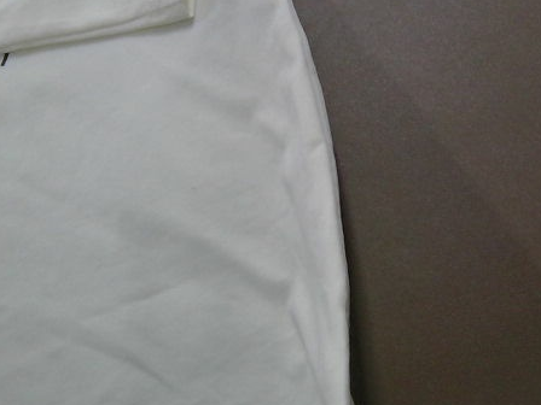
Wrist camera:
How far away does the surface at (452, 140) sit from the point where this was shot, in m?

0.228

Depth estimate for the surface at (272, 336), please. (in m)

0.229

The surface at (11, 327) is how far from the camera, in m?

0.264

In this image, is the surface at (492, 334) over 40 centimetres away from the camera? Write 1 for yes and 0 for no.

0

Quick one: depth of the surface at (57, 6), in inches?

11.7

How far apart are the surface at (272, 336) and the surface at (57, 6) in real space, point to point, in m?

0.205

